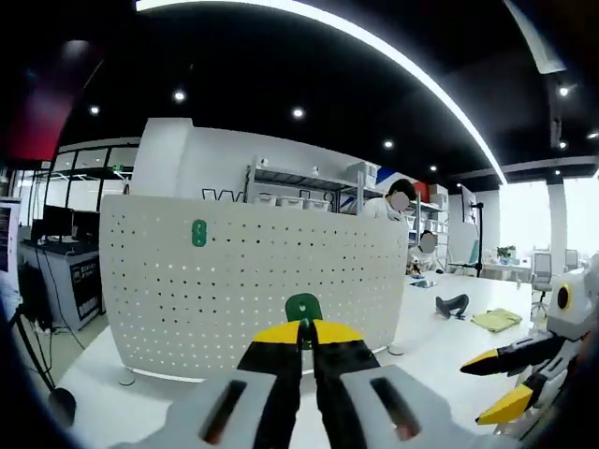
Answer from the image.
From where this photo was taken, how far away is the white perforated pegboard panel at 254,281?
Somewhere near 0.333 meters.

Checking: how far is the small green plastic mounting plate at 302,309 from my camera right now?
Roughly 0.129 meters from the viewpoint.

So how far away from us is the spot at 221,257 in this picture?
Somewhere near 0.311 meters.

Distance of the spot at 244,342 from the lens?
About 0.322 meters from the camera.

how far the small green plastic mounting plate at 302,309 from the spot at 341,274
It comes to 0.286 meters.

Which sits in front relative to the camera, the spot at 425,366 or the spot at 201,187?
The spot at 425,366, I think.

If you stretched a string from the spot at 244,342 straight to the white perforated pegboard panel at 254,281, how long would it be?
Best guess: 0.129 meters.

